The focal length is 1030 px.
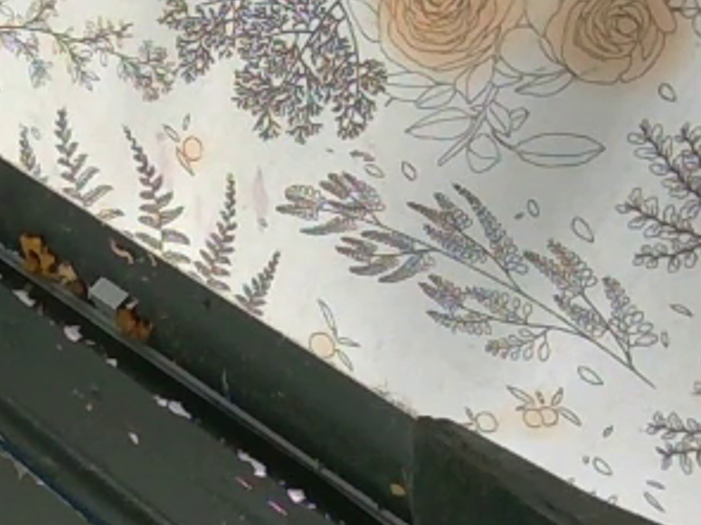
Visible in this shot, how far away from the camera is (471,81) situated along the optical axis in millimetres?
279

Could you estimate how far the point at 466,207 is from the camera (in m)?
0.284

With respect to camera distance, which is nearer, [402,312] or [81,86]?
[402,312]

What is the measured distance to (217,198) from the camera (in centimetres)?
31.9

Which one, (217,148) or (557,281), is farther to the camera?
(217,148)

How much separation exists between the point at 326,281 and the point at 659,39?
10.7cm

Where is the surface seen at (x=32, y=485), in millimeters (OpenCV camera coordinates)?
(-120, 85, 372)

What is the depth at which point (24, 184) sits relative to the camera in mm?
376

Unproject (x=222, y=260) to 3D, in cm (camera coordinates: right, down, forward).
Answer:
(-4.1, -0.1, 32.1)

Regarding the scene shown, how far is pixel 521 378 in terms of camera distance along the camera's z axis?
0.284 m

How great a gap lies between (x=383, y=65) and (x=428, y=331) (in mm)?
74

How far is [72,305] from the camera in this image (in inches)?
14.55

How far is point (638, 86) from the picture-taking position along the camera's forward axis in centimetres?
26.1

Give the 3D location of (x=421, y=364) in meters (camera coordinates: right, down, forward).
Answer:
(0.018, 0.029, 0.297)

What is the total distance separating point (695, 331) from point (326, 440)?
11.8cm

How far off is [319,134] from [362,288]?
46 mm

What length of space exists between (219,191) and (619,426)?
0.131 metres

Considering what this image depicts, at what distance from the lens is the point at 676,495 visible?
0.887ft

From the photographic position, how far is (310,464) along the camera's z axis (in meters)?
0.336

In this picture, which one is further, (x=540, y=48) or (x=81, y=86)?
(x=81, y=86)

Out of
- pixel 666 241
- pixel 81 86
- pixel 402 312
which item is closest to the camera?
pixel 666 241

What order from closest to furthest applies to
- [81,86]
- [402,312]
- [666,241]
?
[666,241] → [402,312] → [81,86]

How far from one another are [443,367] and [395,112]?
0.232 feet
